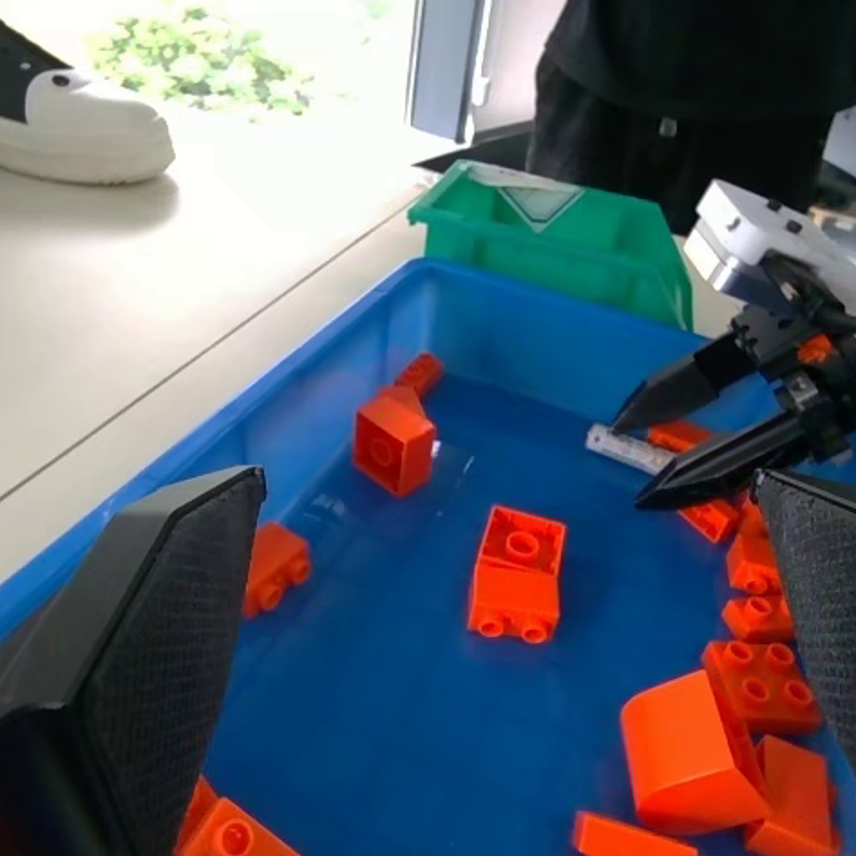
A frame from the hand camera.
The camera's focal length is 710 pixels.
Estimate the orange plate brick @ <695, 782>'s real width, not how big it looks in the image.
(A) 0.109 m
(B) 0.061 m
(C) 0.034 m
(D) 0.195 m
C
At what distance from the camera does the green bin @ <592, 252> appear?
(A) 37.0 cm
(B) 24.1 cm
A
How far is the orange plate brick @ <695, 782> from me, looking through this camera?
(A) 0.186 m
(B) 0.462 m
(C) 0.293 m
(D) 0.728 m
A
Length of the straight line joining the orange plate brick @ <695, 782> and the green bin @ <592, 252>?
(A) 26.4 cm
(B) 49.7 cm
A
